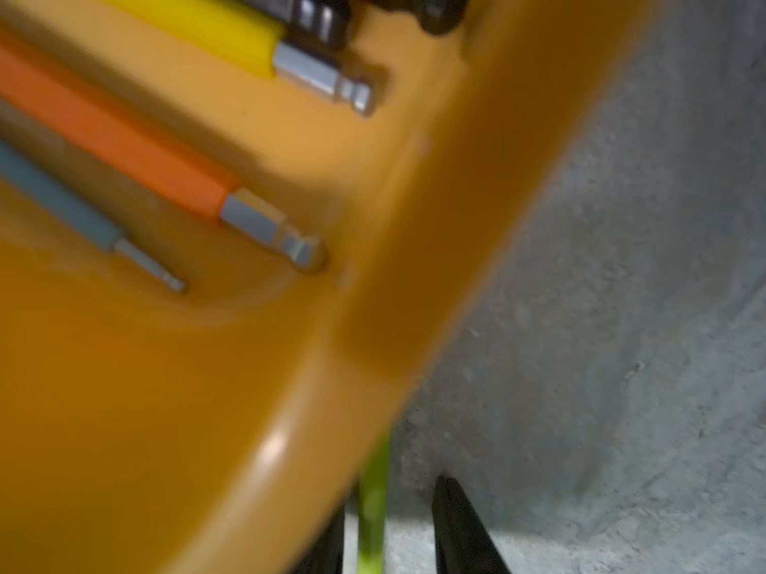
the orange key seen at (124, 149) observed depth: 0.07 meters
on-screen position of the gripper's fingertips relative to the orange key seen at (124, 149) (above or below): below
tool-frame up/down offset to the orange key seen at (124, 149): 0.08 meters up
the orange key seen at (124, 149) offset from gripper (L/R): 0.05 meters to the left
